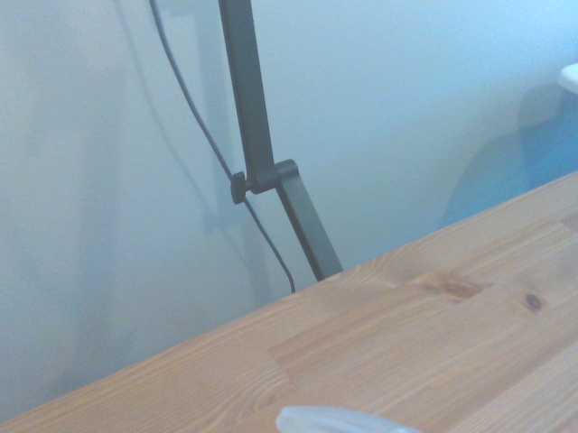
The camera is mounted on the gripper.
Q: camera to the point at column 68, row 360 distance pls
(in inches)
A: The depth is 32.9 in.
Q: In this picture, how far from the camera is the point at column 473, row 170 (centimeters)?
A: Depth: 111.9 cm.
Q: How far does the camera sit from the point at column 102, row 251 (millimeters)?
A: I'd estimate 773 mm.
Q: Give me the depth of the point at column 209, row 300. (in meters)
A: It's roughly 0.921 m from the lens.
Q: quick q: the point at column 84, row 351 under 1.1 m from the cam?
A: yes
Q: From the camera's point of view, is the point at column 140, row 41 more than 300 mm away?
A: yes
